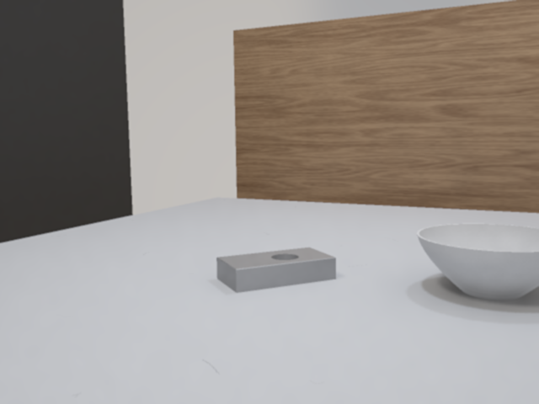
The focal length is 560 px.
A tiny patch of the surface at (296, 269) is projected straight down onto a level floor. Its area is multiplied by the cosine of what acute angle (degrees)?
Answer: about 90°
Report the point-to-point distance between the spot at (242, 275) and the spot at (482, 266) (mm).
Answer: about 155 mm
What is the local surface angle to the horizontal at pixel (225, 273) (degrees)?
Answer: about 90°
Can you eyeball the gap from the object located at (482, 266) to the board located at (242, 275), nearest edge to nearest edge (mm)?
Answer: about 62 mm
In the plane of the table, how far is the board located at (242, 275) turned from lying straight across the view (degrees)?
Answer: about 24°
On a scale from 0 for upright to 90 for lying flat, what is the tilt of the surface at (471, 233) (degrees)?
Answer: about 27°
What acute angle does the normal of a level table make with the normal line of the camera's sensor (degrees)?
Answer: about 83°
